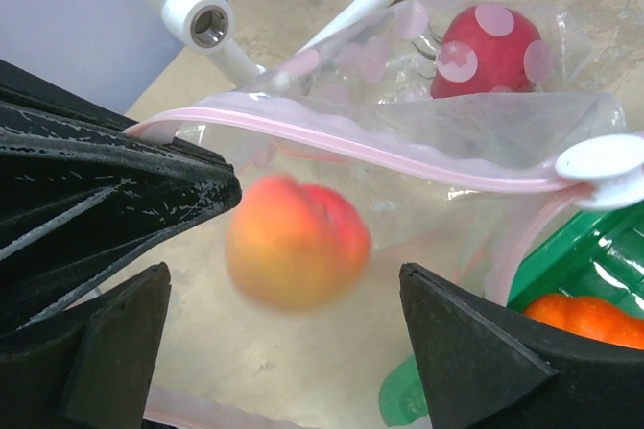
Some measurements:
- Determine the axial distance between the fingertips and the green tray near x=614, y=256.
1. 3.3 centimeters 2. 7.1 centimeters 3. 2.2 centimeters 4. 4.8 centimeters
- 2
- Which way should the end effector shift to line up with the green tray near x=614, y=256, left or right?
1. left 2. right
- 2
